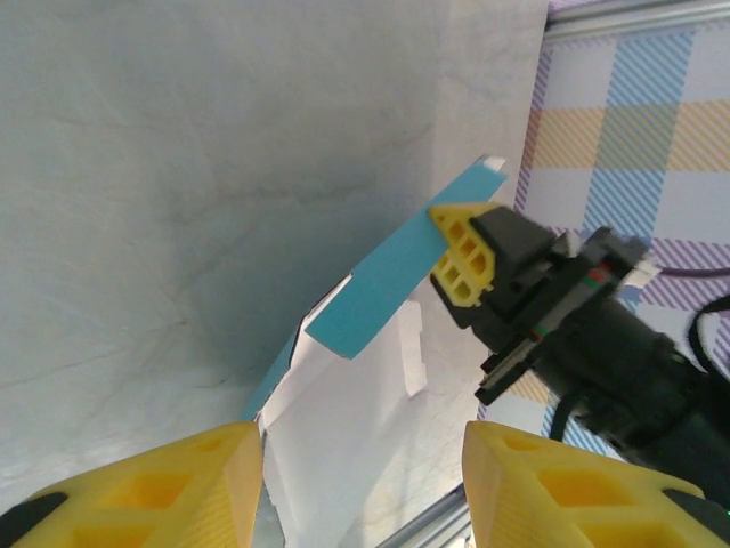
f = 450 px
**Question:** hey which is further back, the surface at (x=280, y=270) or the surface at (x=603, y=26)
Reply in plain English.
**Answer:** Farther: the surface at (x=603, y=26)

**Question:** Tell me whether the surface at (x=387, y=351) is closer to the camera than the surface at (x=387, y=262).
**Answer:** no

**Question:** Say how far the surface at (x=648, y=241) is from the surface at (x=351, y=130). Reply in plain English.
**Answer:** ~46.4 centimeters

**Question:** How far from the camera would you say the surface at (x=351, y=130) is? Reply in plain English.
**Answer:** It's roughly 35.4 centimeters from the lens.

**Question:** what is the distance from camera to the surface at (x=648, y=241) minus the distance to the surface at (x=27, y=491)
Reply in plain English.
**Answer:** About 37.0 centimeters.

